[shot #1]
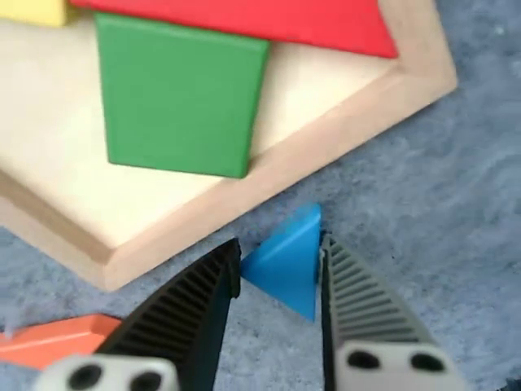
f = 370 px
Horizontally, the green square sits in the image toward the left.
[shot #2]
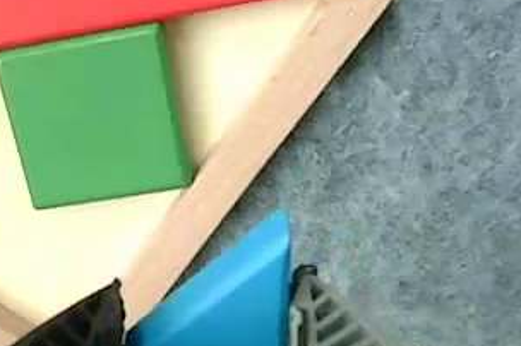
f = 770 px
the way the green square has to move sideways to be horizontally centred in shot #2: right.
